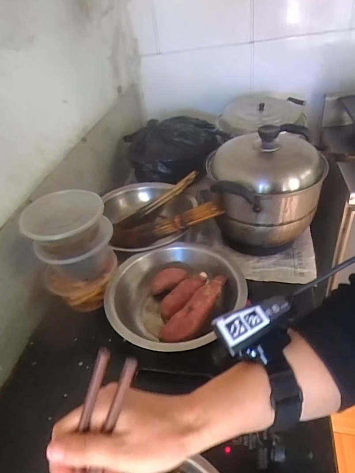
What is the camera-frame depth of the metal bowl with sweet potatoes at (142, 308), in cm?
66.8
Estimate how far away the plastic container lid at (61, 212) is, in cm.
60.2
